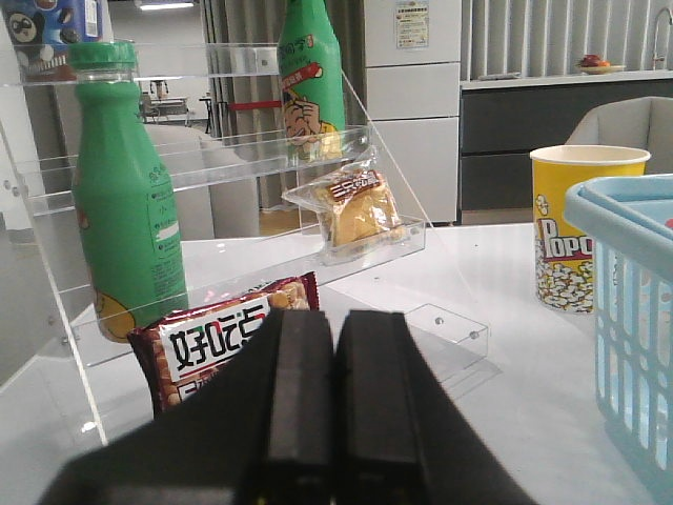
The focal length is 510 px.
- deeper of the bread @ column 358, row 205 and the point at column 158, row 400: bread @ column 358, row 205
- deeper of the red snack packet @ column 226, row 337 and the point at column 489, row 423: point at column 489, row 423
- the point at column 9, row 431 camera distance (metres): 0.44
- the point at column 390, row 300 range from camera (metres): 0.66
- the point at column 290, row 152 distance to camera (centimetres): 50
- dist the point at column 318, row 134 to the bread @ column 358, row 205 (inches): 3
